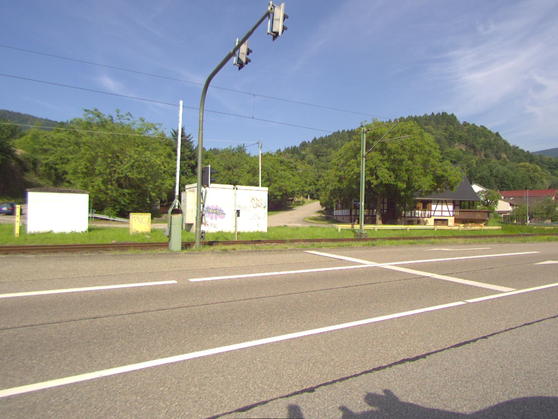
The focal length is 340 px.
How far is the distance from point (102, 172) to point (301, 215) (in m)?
28.2

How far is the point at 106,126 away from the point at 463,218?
162 feet

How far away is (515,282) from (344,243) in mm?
7391

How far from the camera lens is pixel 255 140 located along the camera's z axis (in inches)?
1226

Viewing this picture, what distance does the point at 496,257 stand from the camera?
12089 millimetres

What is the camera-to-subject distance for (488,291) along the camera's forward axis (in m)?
6.71

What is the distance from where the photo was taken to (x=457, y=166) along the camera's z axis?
41387mm

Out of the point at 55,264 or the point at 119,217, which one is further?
the point at 119,217

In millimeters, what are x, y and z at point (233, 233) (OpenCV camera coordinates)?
(-2606, 1333, 19718)

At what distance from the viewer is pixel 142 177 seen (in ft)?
131

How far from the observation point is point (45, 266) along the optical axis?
7847mm

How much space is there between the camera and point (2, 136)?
213ft

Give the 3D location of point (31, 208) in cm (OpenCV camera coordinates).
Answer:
(-1309, -6, 1778)

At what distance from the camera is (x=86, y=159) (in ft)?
122

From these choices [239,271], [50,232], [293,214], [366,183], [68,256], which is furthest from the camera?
[293,214]

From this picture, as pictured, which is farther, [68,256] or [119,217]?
[119,217]

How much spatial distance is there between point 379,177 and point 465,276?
30241 millimetres

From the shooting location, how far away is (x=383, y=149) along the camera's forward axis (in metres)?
36.5

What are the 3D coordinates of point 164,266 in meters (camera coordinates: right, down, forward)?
(-2.80, 1.35, 8.29)

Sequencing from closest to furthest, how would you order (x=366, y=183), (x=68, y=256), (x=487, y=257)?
(x=68, y=256) < (x=487, y=257) < (x=366, y=183)

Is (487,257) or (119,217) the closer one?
(487,257)

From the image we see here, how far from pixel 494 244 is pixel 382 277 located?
12715mm

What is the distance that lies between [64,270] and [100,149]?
3325cm
